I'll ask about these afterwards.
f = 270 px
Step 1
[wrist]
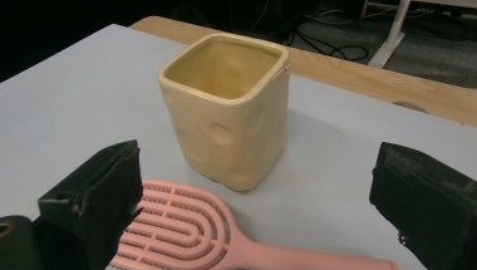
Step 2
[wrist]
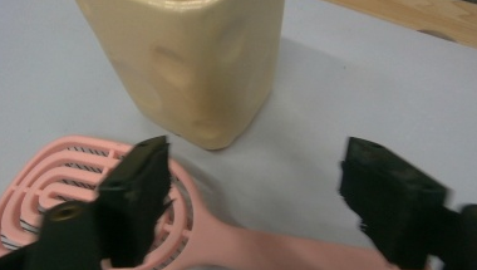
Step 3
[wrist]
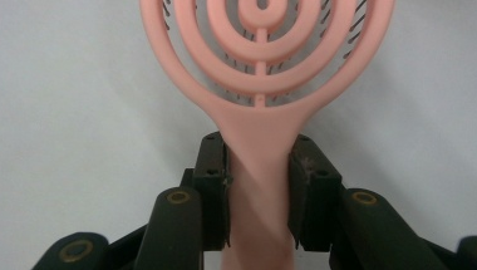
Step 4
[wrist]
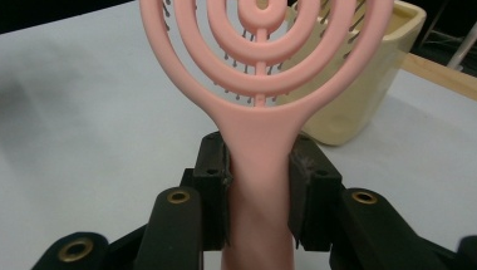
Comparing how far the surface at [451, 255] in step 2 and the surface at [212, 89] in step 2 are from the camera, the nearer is the surface at [451, 255] in step 2.
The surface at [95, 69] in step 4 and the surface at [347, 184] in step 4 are 13 inches apart.
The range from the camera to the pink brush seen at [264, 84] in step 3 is 3 inches.
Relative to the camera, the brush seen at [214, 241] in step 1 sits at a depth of 8 inches.
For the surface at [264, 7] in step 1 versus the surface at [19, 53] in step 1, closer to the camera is the surface at [19, 53] in step 1.
